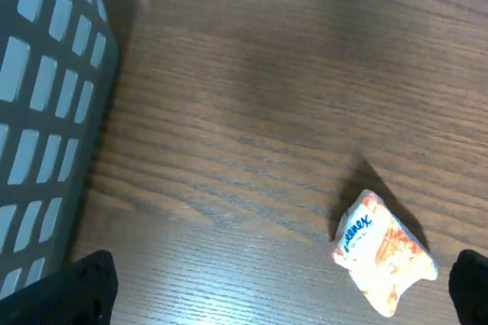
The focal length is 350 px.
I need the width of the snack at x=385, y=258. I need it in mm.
Somewhere near 60 millimeters.

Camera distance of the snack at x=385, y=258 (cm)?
21.5 centimeters.

